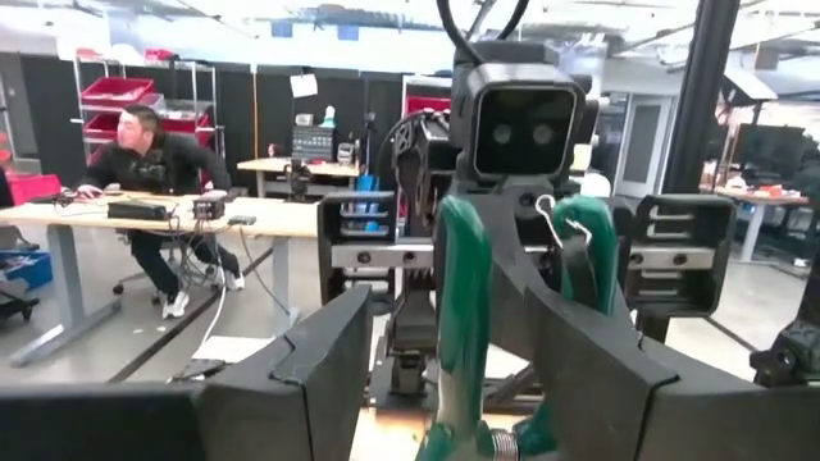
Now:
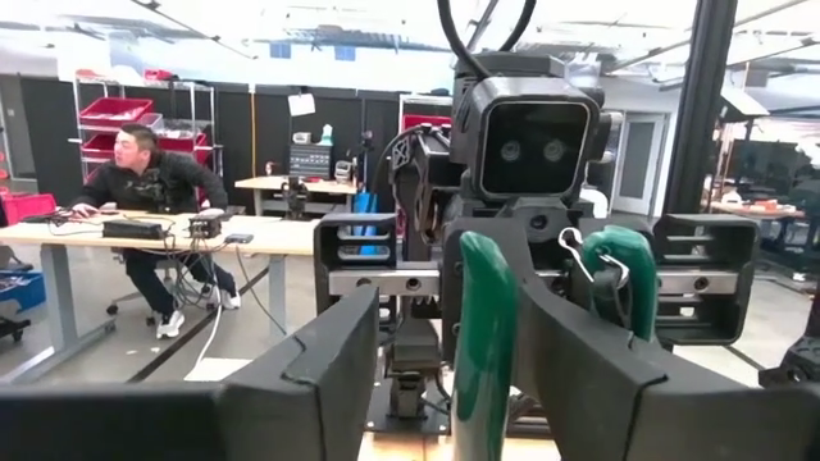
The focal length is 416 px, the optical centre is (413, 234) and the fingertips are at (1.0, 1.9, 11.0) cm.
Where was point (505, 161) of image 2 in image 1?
[497, 144]
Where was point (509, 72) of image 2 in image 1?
[503, 59]
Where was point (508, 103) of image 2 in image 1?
[498, 88]
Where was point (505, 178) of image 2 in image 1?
[497, 159]
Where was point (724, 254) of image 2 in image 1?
[704, 232]
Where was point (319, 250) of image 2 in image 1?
[322, 225]
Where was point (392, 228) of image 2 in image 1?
[392, 207]
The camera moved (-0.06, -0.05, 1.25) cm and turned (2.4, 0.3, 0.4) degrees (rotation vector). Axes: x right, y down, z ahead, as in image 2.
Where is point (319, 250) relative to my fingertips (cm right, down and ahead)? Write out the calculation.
Same point in image 1: (322, 225)
Lens distortion: small
Without the rotation = (322, 225) rotated by (-2.4, -0.3, -0.4) degrees = (320, 243)
Disparity in y = 243 - 250 = -7 px, too small to triangulate
Depth by eye ~ 16.7 cm
Right of the camera = (x - centre x) * depth / focal length = (319 - 413) * 16.7 / 416 = -3.8 cm
Down from the camera = (y - centre y) * depth / focal length = (250 - 234) * 16.7 / 416 = 0.6 cm
Offset = (right, down, depth) - fingertips = (-3.8, 0.6, 16.7) - (1.0, 1.9, 11.0) = (-4.8, -1.3, 5.7) cm
Would the fingertips close on that exact spot? no
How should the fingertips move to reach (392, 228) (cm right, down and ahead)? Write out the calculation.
Same point in image 1: (392, 207)
Lens distortion: small
Without the rotation = (392, 207) rotated by (-2.4, -0.3, -0.4) degrees = (390, 225)
Disparity in y = 225 - 228 = -3 px, too small to triangulate
Depth by eye ~ 17.4 cm
Right of the camera = (x - centre x) * depth / focal length = (392 - 413) * 17.4 / 416 = -0.9 cm
Down from the camera = (y - centre y) * depth / focal length = (228 - 234) * 17.4 / 416 = -0.3 cm
Offset = (right, down, depth) - fingertips = (-0.9, -0.3, 17.4) - (1.0, 1.9, 11.0) = (-1.9, -2.2, 6.4) cm
Would the fingertips close on that exact spot? no
